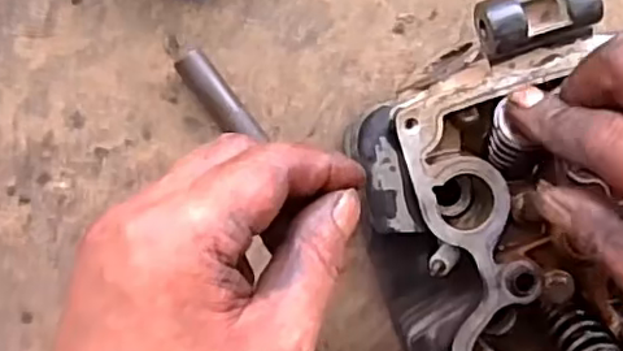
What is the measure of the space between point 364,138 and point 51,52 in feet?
0.577

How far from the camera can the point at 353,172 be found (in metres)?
0.271

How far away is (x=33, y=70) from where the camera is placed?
1.276ft

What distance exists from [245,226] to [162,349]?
4.2 centimetres

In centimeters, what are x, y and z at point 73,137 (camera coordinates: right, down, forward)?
(-12.5, -2.1, 39.4)

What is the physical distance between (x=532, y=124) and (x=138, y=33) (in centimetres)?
21.1

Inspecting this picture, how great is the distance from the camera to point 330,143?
39.9 centimetres

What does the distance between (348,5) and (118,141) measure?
0.462 ft

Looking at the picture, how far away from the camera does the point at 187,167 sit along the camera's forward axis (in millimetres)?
253

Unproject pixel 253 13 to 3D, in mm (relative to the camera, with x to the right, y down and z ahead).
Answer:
(-31, -86, 391)

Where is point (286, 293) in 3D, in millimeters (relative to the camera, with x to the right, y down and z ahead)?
(-8, 37, 244)

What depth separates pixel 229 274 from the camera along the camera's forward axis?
0.228 metres

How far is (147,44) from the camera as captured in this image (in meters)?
0.391

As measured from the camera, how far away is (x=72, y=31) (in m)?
0.388

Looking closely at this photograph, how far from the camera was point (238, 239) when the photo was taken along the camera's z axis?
0.756 feet

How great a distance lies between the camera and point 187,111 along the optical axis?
15.50 inches
